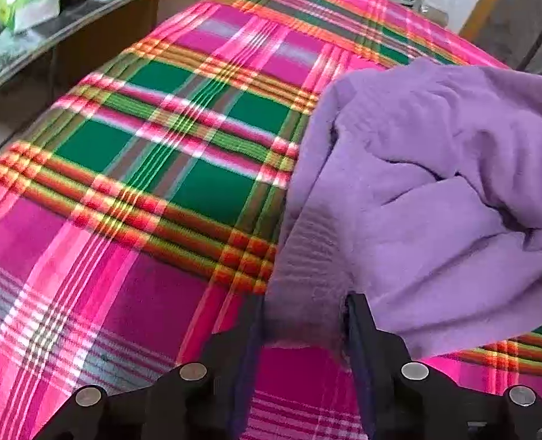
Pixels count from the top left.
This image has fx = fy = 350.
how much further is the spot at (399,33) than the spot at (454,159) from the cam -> ~8.1 inches
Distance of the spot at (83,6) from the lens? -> ~20.3 inches
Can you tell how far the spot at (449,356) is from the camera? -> ~6.4 inches
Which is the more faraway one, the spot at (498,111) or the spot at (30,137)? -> the spot at (498,111)
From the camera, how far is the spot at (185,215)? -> ~7.0 inches
